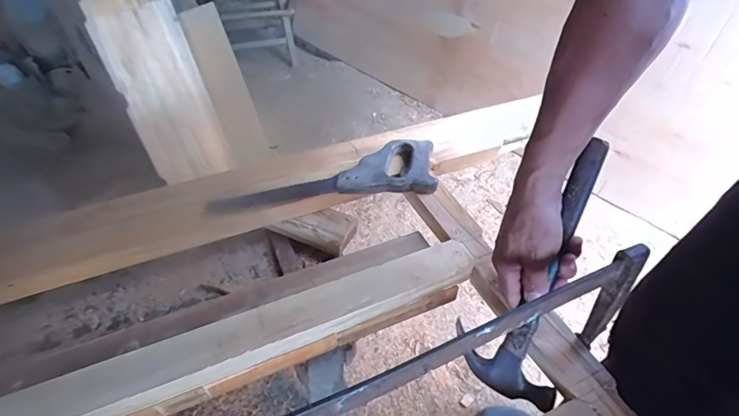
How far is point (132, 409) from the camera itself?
425 millimetres

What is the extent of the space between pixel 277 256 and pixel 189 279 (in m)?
0.128

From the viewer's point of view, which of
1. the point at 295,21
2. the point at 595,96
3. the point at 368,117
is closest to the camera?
the point at 595,96

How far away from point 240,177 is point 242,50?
61.92 inches

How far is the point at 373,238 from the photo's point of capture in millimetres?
1279

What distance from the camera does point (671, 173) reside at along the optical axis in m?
1.209

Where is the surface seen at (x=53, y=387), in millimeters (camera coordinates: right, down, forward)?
(-314, 178, 413)

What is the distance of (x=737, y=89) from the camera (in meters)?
1.059

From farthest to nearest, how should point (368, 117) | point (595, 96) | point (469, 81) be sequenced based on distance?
point (368, 117) > point (469, 81) > point (595, 96)

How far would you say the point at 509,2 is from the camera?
1338mm

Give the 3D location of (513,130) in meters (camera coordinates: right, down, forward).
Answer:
(0.263, -0.142, 0.760)

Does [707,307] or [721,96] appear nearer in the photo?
[707,307]

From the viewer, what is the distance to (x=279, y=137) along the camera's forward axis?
157.9cm

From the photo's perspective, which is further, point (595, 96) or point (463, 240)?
point (463, 240)

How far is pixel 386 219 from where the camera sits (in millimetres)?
1316

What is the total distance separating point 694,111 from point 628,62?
1.013 m

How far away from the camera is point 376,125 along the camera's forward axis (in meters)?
1.715

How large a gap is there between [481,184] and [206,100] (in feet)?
2.932

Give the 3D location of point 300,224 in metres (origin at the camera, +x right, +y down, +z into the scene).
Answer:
(-0.105, 0.025, 0.629)

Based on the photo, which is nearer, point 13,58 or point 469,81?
point 469,81

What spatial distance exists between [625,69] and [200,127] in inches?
44.86

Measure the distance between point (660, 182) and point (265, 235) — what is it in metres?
1.178

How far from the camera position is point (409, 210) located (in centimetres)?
132.3
